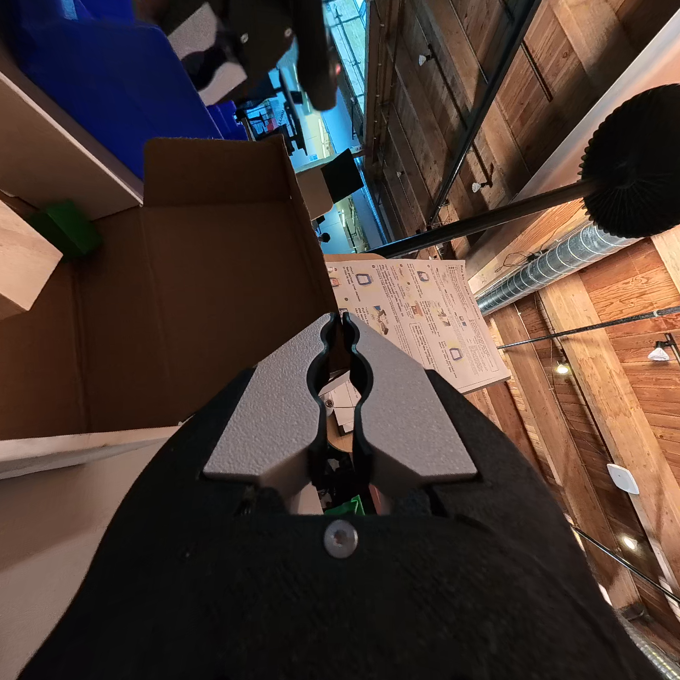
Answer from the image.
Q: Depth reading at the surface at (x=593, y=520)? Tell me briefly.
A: 3.82 metres from the camera.
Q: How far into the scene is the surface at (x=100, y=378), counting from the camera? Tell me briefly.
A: Close to 0.16 metres.
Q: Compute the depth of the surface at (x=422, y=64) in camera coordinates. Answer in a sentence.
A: It's about 4.60 metres away.
